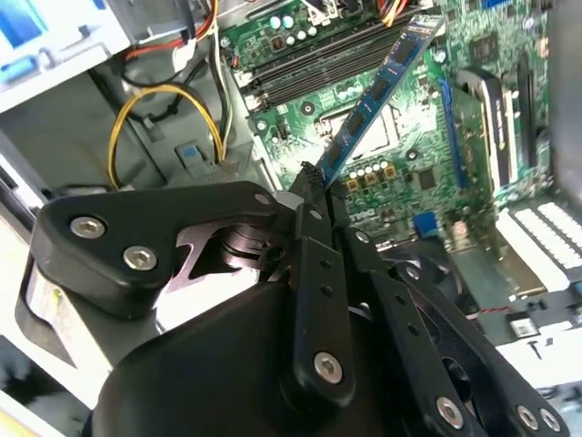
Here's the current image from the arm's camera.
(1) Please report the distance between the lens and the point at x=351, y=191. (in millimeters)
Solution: 353 mm.
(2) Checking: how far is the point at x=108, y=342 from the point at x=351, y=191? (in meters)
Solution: 0.306 m.
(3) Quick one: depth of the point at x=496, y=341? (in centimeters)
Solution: 24.0 cm.
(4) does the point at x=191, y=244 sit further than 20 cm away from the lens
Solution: No.
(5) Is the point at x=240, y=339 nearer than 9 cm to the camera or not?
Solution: Yes.
